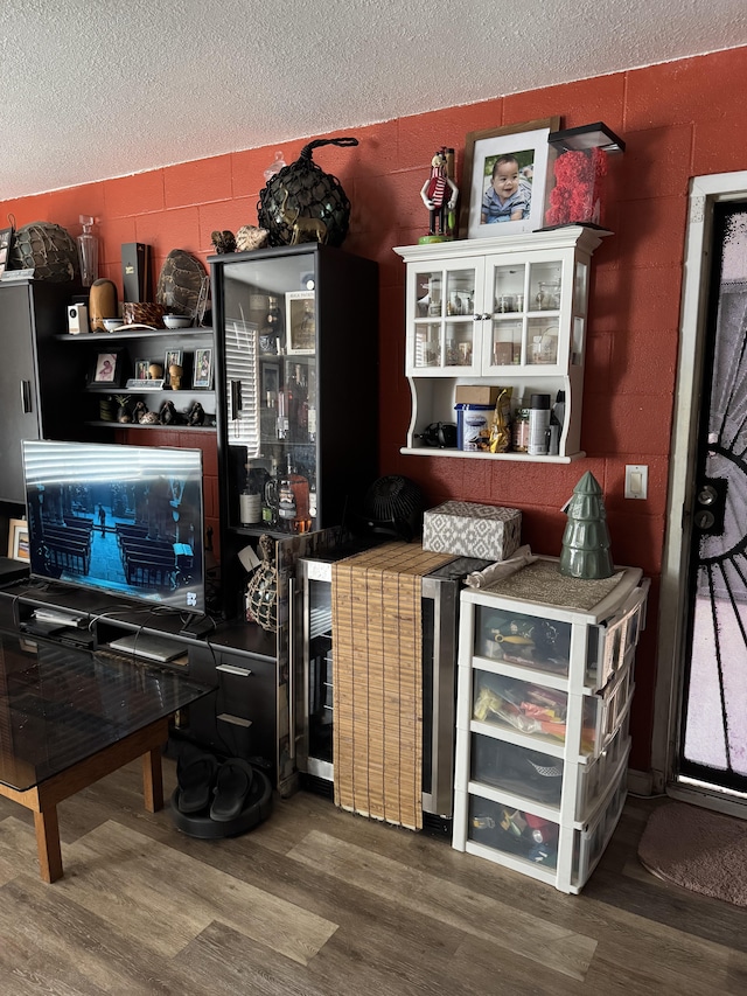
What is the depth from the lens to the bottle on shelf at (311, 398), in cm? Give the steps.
Opposite edges: (312, 363), (312, 442)
Actual size parallel to the image plane ≈ 27.9 cm
Size in pixels = 442 - 363 = 79 px
Focal length ≈ 710 px
Depth = focal length · actual size / size in pixels = 710 · 27.9 / 79 = 250.7 cm
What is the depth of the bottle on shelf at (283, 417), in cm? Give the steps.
Opposite edges: (283, 390), (282, 440)
Actual size parallel to the image plane ≈ 18.3 cm
Size in pixels = √((283 - 282)² + (440 - 390)²) = 50 px
Depth = focal length · actual size / size in pixels = 710 · 18.3 / 50 = 259.9 cm
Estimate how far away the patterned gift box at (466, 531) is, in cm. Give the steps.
Opposite edges: (422, 524), (521, 537)
Actual size parallel to the image plane ≈ 32.9 cm
Size in pixels = √((521 - 422)² + (537 - 524)²) = 100 px
Depth = focal length · actual size / size in pixels = 710 · 32.9 / 100 = 233.6 cm
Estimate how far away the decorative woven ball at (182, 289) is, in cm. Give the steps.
Opposite edges: (182, 249), (182, 315)
Actual size parallel to the image plane ≈ 28.6 cm
Size in pixels = 315 - 249 = 66 px
Depth = focal length · actual size / size in pixels = 710 · 28.6 / 66 = 307.7 cm
